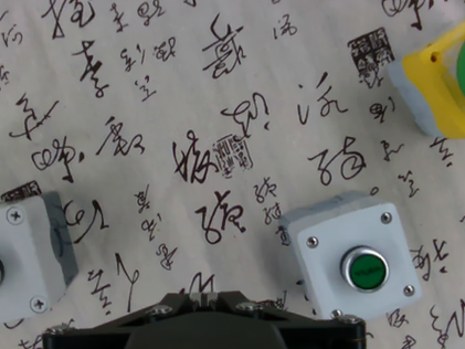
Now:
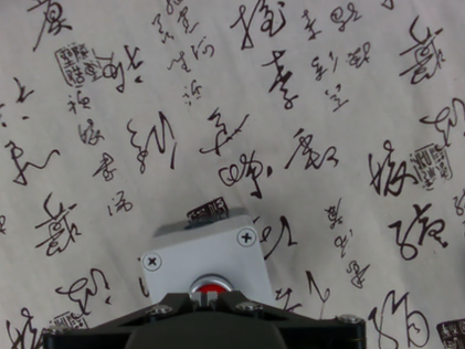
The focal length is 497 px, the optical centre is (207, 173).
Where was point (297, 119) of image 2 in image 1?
[108, 108]
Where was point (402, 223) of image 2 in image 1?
[207, 209]
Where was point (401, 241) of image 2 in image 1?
[206, 226]
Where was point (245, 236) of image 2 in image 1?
[15, 215]
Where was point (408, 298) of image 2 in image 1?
[213, 280]
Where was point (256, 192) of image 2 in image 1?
[68, 177]
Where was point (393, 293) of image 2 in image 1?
[200, 275]
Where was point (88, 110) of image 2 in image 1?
out of view
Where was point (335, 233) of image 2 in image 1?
[142, 217]
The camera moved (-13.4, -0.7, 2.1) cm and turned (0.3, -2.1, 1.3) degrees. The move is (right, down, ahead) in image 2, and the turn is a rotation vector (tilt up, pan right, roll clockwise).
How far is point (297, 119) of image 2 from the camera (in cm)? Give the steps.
Same point in image 1: (108, 108)
Lens distortion: small
With the camera's turn undone = (108, 108) rotated by (-0.3, 2.1, -1.3) degrees = (125, 113)
Disparity in x = 125 − 297 = -172 px
Pixels from centre = 125 − 207 = -82 px
Depth = (focal length × move right − pixels from centre × move ahead) / disparity = (497 × (-13.4) − (-82) × 2.1) / (-172) = (-6659.8 − (-172.2)) / (-172) = -6487.6 / (-172) = 37.7 cm
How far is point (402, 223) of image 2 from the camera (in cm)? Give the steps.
Same point in image 1: (207, 209)
Lens distortion: small
With the camera's turn undone = (207, 209) rotated by (-0.3, 2.1, -1.3) degrees = (226, 211)
Disparity in x = 226 − 402 = -176 px
Pixels from centre = 226 − 207 = 19 px
Depth = (focal length × move right − pixels from centre × move ahead) / disparity = (497 × (-13.4) − 19 × 2.1) / (-176) = (-6659.8 − 39.9) / (-176) = -6699.7 / (-176) = 38.1 cm
